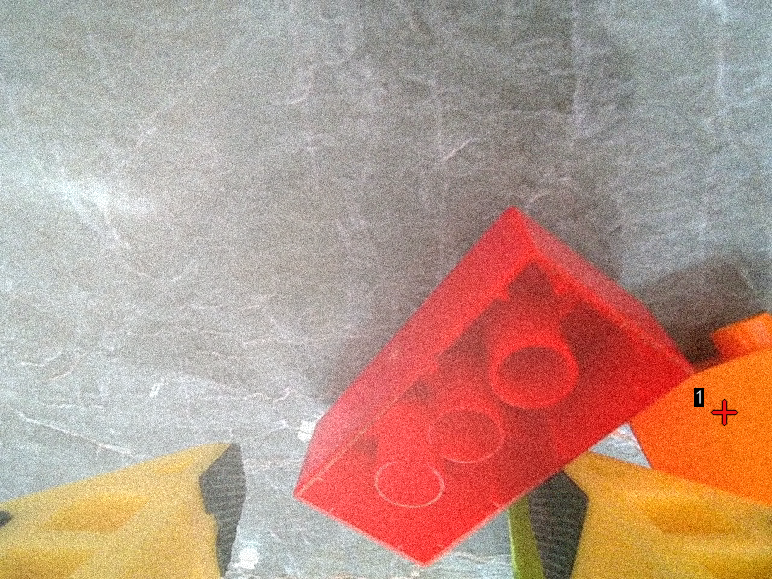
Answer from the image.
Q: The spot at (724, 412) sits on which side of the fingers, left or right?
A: Easy: right.
